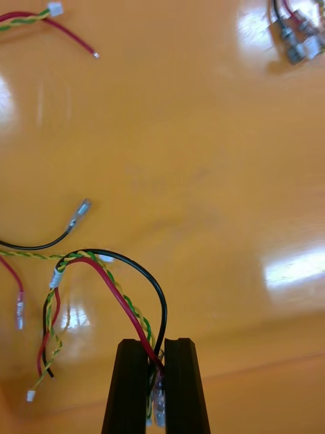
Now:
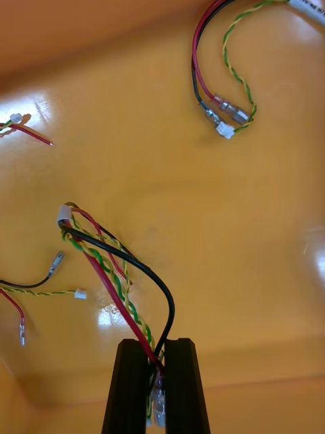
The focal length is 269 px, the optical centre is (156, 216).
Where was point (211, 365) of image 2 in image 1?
[244, 341]
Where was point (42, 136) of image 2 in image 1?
[85, 41]
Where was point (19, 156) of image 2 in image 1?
[51, 66]
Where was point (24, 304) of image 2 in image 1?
[26, 272]
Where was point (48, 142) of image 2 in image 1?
[91, 51]
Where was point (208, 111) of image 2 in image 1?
[284, 31]
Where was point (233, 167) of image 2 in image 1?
[298, 103]
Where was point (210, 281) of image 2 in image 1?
[257, 238]
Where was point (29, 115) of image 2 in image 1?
[72, 10]
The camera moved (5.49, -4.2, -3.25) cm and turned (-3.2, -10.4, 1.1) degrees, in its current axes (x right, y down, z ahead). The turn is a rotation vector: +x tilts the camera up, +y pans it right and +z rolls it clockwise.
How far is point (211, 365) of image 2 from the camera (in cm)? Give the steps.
Match in image 1: (244, 341)
Lens distortion: small
Corrected for the turn = (244, 341) rotated by (3.2, 10.4, -1.1) degrees = (302, 330)
Parallax in x = 302 − 211 = 91 px
Pixels from centre = 302 − 156 = 146 px
Depth = (focal length × move right − pixels from centre × move ahead) ÷ parallax = (269 × 5.49 − 146 × (-3.25)) ÷ 91 = (1476.81 − (-474.5)) ÷ 91 = 1951.31 ÷ 91 = 21.4 cm
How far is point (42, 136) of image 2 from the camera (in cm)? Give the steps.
Match in image 1: (85, 41)
Lens distortion: small
Corrected for the turn = (85, 41) rotated by (3.2, 10.4, -1.1) degrees = (130, 26)
Parallax in y = 26 − 136 = -110 px
Pixels from centre = 26 − 216 = -190 px
Depth = (focal length × move down − pixels from centre × move ahead) ÷ parallax = (269 × (-4.2) − (-190) × (-3.25)) ÷ (-110) = (-1129.8 − 617.5) ÷ (-110) = -1747.3 ÷ (-110) = 15.9 cm
